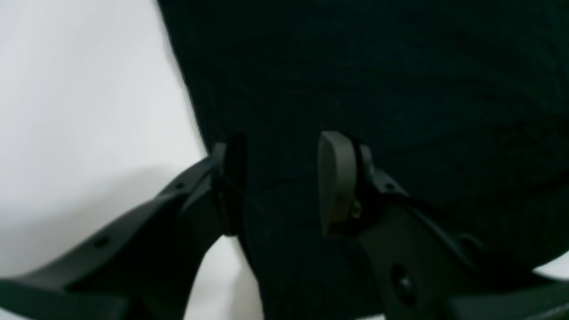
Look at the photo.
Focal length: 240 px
(1) How much distance separates the camera from the spot at pixel (549,88) (cm)? Answer in JSON.
Solution: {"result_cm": 16.5}
(2) what's the real distance the spot at pixel (463,158) to the spot at pixel (539,264)
Report lengths in cm. Answer in JSON.
Solution: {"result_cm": 8.0}
(3) What's the distance from my viewpoint to the spot at pixel (109,41) (cm)? Answer in JSON.
Solution: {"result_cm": 18.9}
(4) Checking: how far is the spot at pixel (426,42) from my camera right now (cm)? Answer in JSON.
Solution: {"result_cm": 17.0}
(5) Is the gap between the camera and the spot at pixel (539,264) smaller than 40 centimeters? Answer in JSON.
Solution: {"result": true}
(6) Depth reading at the spot at pixel (201,220) (cm)? Answer in JSON.
Solution: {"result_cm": 8.3}
(7) Give an estimate of the distance between the spot at pixel (251,220) and the spot at pixel (426,42). Report lengths in cm. Answer in JSON.
Solution: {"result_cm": 17.7}
